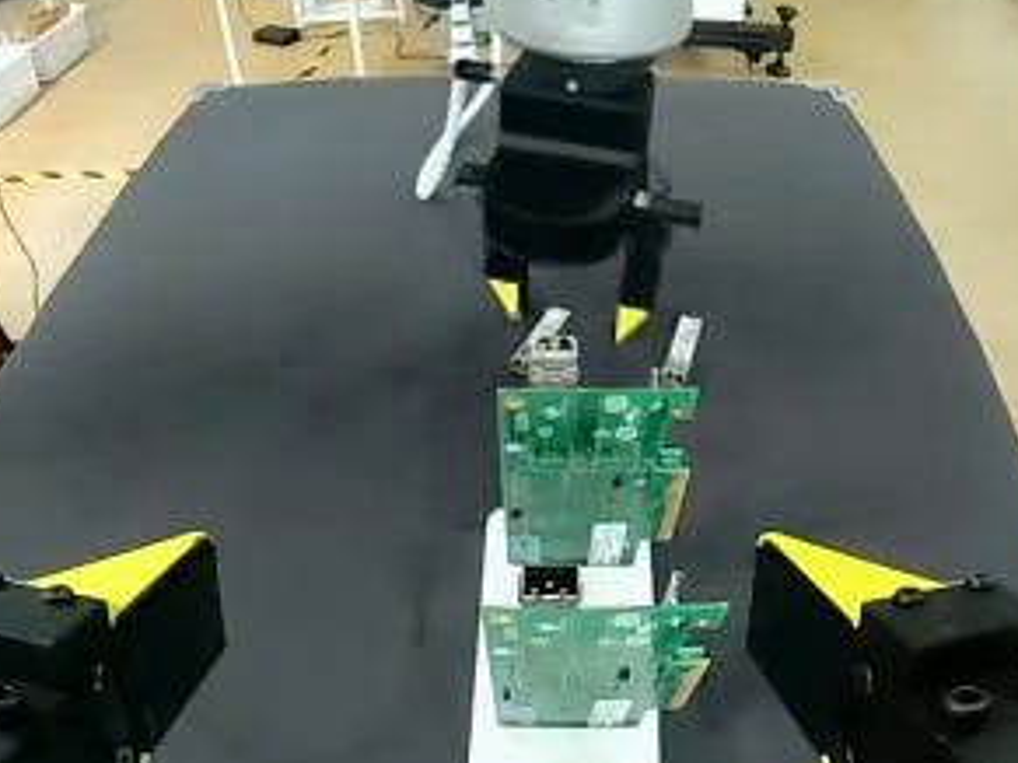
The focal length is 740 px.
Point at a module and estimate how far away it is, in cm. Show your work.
Location: (596, 477)
Edges: (502, 477), (687, 477)
Apparent size = 687 - 502 = 185 px
True size ~ 6.8 cm
Depth = focal length * true size / apparent size = 740 * 6.8 / 185 = 27.2 cm
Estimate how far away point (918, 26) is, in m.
2.790
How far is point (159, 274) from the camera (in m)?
0.513
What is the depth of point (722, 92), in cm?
69.0
